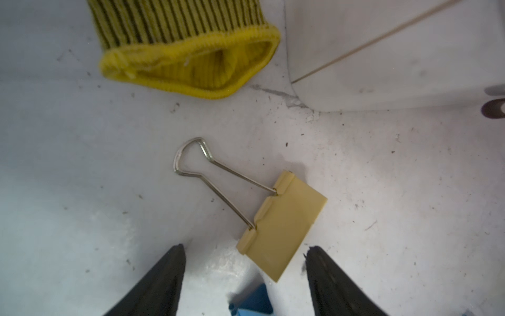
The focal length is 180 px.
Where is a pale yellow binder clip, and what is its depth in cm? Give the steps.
Location: (271, 240)
Endpoints: (179, 149), (302, 241)
Apparent size = sqrt((302 - 179)**2 + (241 - 149)**2) = 154 px
Physical size ~ 8.2 cm
Distance from the camera = focal length * physical size / apparent size = 180 * 8.2 / 154 = 9.6 cm
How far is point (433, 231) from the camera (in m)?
0.16
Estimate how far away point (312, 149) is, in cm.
11.6
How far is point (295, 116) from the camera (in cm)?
11.0
